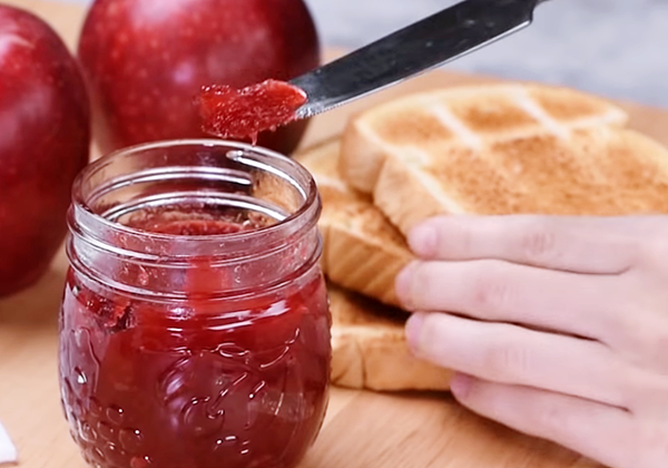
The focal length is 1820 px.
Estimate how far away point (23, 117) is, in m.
0.59
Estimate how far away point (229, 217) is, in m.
0.54
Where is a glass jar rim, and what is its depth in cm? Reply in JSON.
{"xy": [207, 239], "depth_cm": 48.7}
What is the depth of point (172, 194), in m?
0.55
